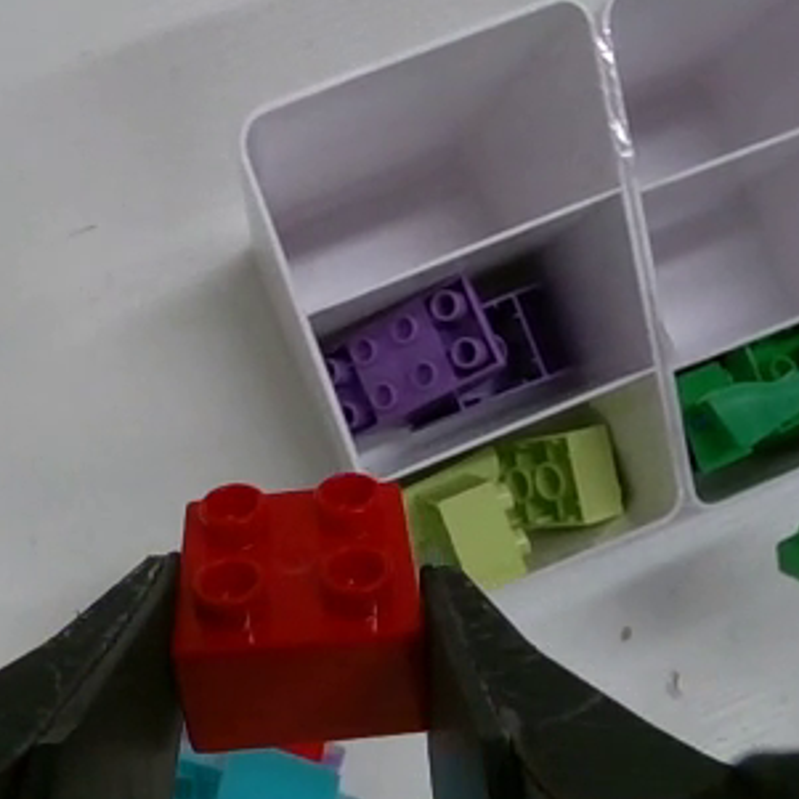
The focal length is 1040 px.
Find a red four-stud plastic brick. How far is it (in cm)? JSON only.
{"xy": [295, 609], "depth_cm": 13.1}
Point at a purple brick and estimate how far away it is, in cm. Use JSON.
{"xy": [431, 349], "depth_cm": 32.6}
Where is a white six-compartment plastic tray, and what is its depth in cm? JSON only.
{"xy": [715, 171], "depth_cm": 29.9}
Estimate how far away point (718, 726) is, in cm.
40.2
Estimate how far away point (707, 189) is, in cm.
34.7
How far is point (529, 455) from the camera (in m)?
0.37
